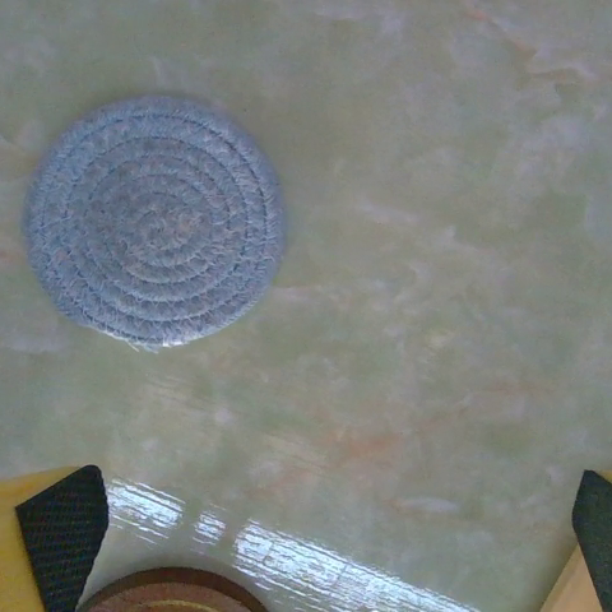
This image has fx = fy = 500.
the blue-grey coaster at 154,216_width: 0.109 m
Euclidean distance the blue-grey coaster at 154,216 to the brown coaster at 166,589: 0.165 m
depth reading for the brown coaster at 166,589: 0.221 m
